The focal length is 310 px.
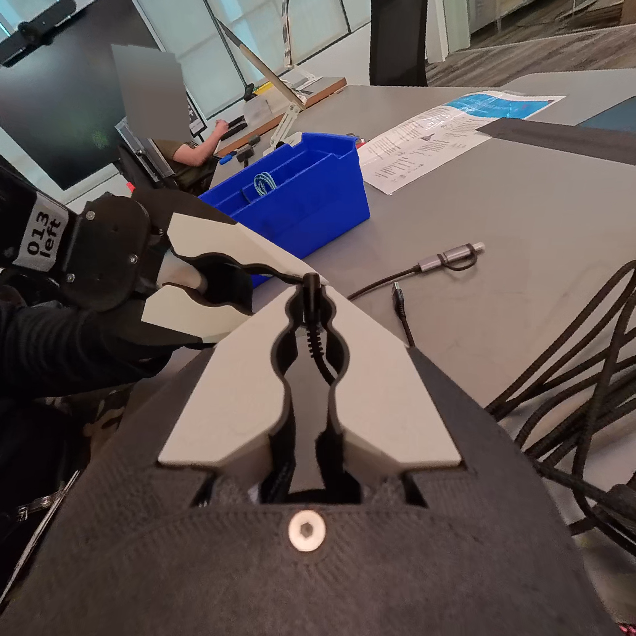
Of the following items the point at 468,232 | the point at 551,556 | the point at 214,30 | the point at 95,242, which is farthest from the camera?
the point at 214,30

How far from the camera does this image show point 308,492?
199 millimetres

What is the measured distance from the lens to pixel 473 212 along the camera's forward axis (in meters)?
0.341

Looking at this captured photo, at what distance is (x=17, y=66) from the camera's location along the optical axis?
2.624 metres

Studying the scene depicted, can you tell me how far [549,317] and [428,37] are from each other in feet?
18.230

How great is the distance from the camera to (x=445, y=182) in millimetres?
414

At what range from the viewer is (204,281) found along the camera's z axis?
215 millimetres

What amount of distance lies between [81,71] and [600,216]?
4.026m

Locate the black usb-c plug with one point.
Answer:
(310, 287)

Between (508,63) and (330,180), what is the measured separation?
3.775 metres

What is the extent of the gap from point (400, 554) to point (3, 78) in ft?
14.378

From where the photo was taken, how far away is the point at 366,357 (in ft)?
0.300

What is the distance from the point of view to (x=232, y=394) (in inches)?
3.07

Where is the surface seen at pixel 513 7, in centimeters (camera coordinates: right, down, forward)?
(230.1, -366.9, 369.3)

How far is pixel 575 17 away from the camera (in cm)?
278.8

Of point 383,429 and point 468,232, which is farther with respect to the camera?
point 468,232

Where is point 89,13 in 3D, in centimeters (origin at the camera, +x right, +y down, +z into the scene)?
(-191.5, -254.4, 252.6)
